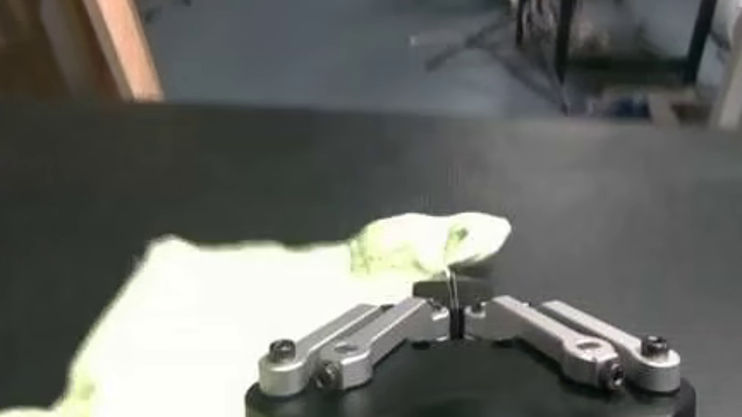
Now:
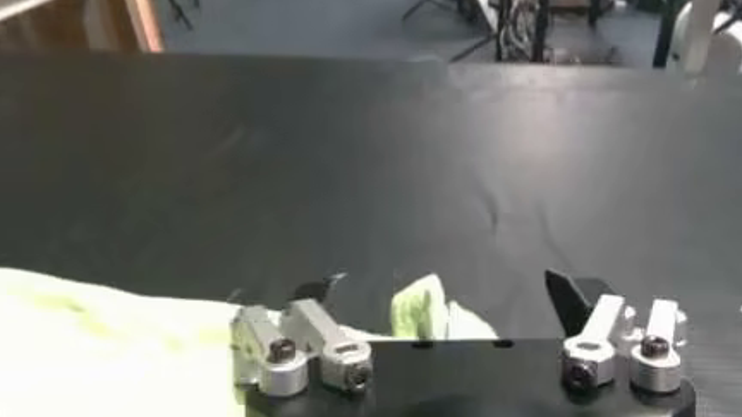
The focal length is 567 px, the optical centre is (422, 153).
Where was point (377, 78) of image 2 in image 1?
[383, 157]
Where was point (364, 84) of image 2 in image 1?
[364, 171]
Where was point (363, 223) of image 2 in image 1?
out of view
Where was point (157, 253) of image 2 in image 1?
out of view
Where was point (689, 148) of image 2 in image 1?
out of view
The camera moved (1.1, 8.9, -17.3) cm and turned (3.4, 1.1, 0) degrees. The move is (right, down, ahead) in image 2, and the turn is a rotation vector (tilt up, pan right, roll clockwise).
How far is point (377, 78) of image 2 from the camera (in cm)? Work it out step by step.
Match in image 1: (383, 157)
Lens distortion: small
Corrected for the turn = (383, 157) rotated by (-3.4, -1.1, 0) degrees = (372, 191)
Disparity in y = 191 - 78 = 113 px
Pixels from centre = 191 - 153 = 38 px
Depth = (focal length · move down - pixels from centre · move ahead) / disparity = (567 · 8.9 - 38 · (-17.3)) / 113 = (5046.3 - (-657.4)) / 113 = 5703.7 / 113 = 50.5 cm
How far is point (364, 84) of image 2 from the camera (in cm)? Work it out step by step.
Match in image 1: (364, 171)
Lens distortion: small
Corrected for the turn = (364, 171) rotated by (-3.4, -1.1, 0) degrees = (353, 205)
Disparity in y = 205 - 84 = 121 px
Pixels from centre = 205 - 153 = 52 px
Depth = (focal length · move down - pixels from centre · move ahead) / disparity = (567 · 8.9 - 52 · (-17.3)) / 121 = (5046.3 - (-899.6)) / 121 = 5945.9 / 121 = 49.1 cm
